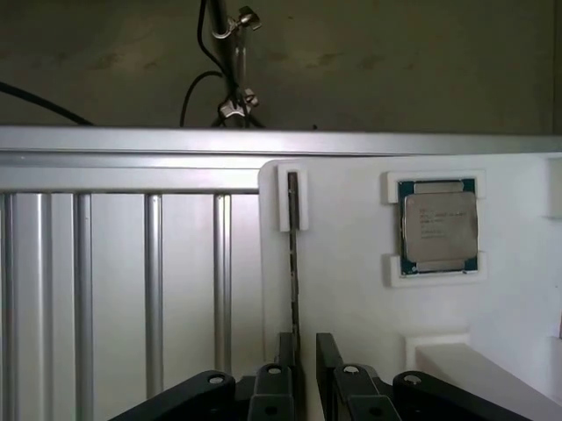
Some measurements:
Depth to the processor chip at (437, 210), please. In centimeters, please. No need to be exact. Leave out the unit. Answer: 19
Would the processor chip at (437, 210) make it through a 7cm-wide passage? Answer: Yep
